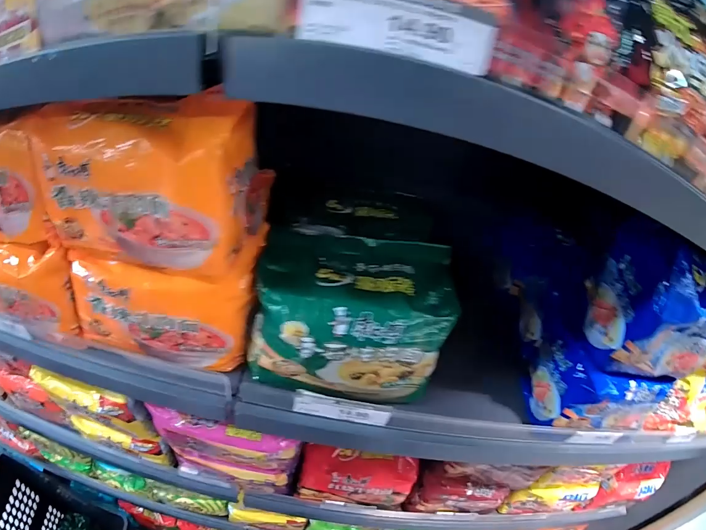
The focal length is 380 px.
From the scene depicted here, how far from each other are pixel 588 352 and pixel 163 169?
447 millimetres

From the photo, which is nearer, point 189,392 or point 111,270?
point 111,270

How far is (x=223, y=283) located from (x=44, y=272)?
8.14 inches

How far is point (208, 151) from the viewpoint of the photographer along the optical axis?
236mm

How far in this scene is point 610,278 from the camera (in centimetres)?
35.0

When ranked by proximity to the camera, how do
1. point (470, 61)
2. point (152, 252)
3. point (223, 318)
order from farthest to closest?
1. point (223, 318)
2. point (152, 252)
3. point (470, 61)

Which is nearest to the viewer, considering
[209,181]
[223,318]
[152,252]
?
[209,181]

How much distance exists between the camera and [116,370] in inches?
14.82

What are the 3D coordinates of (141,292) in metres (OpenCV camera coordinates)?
(-0.205, 0.024, 0.327)

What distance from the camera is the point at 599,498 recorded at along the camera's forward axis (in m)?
0.613

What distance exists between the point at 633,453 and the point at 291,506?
1.997 ft

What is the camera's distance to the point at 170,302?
334 millimetres

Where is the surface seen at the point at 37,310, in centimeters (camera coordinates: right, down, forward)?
(-36.0, 4.3, 32.3)

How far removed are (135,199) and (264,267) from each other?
14.2 cm

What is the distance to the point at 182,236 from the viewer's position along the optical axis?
0.915 feet

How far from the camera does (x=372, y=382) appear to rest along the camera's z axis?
1.236 ft

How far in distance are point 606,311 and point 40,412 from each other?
0.959 m

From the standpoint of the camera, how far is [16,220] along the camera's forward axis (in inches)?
10.89

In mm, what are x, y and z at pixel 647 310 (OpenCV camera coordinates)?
(297, 33, 291)

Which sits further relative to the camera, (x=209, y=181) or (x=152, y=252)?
(x=152, y=252)

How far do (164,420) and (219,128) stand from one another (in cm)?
35.7

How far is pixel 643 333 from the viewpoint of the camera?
0.965 feet
